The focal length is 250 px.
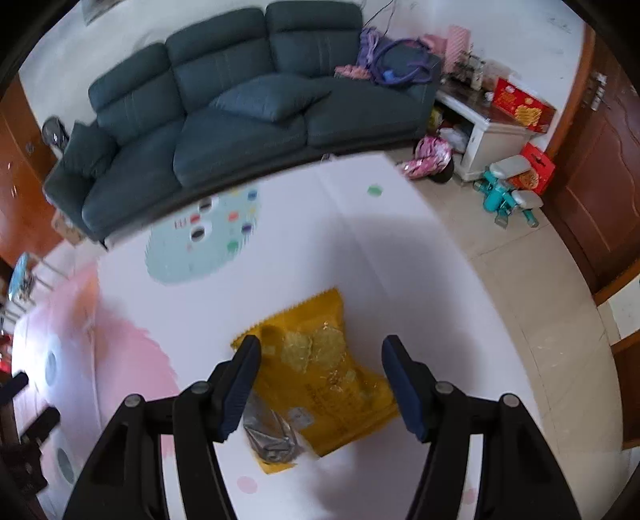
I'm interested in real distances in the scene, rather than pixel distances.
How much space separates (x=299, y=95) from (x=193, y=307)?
929 millimetres

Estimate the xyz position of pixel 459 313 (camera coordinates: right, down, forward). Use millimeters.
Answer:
(89, 25, 139)

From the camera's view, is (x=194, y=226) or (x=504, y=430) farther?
(x=194, y=226)

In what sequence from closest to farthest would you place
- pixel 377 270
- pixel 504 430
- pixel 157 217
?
pixel 504 430, pixel 377 270, pixel 157 217

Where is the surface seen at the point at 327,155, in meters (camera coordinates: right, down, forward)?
(0.029, -0.548, 1.020)

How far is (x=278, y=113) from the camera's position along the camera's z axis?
728 mm

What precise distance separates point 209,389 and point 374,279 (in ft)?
0.384

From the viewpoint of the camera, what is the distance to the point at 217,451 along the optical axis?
0.106 m

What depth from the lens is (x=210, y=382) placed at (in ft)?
0.249

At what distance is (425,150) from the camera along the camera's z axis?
3.250 ft

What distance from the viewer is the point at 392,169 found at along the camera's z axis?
208 millimetres

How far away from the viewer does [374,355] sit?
0.132m

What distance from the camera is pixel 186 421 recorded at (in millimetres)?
54

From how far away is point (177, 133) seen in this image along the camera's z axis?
35.92 inches

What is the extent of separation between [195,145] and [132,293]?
914mm

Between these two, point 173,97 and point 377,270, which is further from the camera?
point 173,97

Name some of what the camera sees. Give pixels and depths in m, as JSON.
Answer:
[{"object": "white cabinet", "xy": [487, 147], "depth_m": 0.881}, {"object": "yellow snack wrapper", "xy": [320, 379], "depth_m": 0.108}, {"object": "play mat", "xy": [360, 260], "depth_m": 0.162}, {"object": "teal toy", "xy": [504, 196], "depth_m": 0.890}, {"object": "dark sofa", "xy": [239, 112], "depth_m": 0.766}]

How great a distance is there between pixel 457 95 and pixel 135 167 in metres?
1.622
